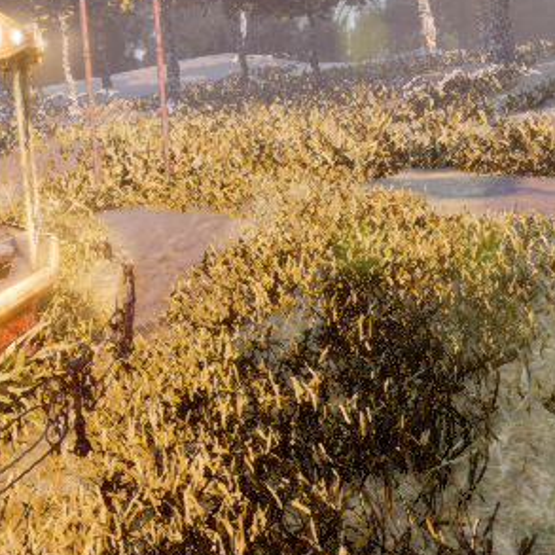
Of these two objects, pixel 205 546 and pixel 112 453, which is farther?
pixel 112 453

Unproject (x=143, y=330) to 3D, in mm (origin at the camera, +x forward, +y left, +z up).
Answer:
(10264, 2292, -819)

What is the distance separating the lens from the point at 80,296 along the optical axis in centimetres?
1118

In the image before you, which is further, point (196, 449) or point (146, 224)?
point (146, 224)

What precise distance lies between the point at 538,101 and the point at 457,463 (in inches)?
1002

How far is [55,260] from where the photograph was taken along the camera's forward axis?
9589mm

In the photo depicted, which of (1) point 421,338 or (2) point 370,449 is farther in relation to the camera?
(1) point 421,338

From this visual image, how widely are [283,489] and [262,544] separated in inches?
33.5

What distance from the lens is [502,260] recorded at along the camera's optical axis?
8527 millimetres

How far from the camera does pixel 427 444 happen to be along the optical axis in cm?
635

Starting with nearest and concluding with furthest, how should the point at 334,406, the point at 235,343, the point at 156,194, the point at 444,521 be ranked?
the point at 444,521
the point at 334,406
the point at 235,343
the point at 156,194

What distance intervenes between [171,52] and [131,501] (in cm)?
5661

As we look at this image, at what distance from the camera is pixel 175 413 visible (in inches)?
312

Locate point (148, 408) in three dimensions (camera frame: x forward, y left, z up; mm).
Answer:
(8158, 1715, -1611)

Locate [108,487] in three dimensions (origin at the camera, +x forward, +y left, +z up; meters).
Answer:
(6.89, 1.86, -2.17)

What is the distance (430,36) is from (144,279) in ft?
195

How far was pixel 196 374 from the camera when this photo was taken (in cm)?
878

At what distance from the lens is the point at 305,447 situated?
21.9 ft

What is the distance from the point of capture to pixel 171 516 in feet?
20.8

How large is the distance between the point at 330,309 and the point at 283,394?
1.53 metres

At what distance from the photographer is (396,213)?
11177 mm

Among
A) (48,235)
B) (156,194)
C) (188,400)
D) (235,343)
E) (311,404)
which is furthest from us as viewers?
(156,194)

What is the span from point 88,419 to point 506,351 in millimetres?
5067
